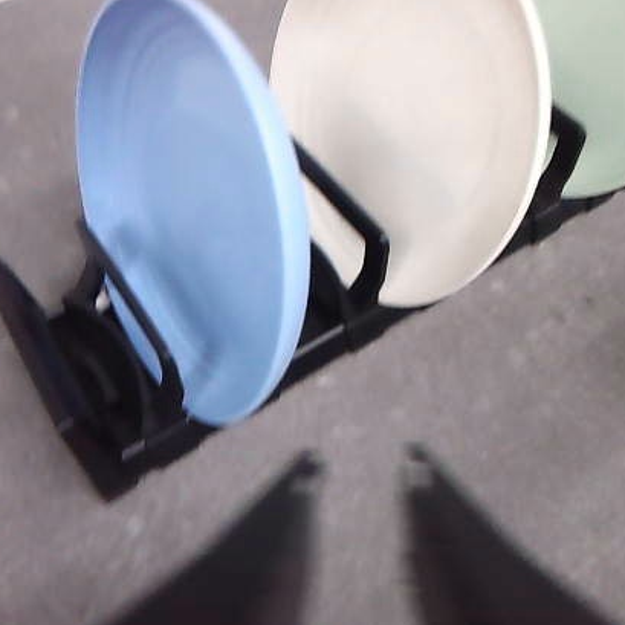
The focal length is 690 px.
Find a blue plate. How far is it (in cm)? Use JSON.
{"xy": [187, 165], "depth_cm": 35.8}
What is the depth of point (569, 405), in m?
0.391
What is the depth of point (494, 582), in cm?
8.2
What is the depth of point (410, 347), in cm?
41.5
